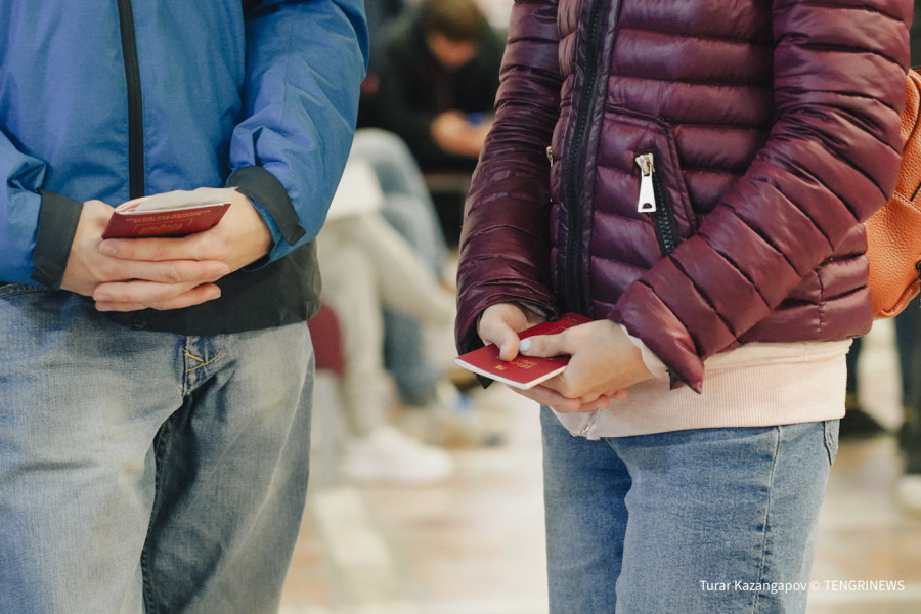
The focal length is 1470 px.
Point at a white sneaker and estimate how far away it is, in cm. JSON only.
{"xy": [395, 458], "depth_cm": 333.8}
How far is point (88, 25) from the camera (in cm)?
140.6
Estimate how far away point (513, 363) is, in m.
1.39
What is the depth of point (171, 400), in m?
1.49
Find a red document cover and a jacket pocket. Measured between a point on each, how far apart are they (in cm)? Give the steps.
Red document cover: pixel (521, 363), depth ~ 138.6 cm
Jacket pocket: pixel (644, 182), depth ~ 135.3 cm
Gap across the image ~ 20.2 cm
Depth gap = 138.6 - 135.3 = 3.3 cm
Straight-line distance = sqrt(gap across the image**2 + depth gap**2) = sqrt(20.2**2 + 3.3**2) = 20.5 cm
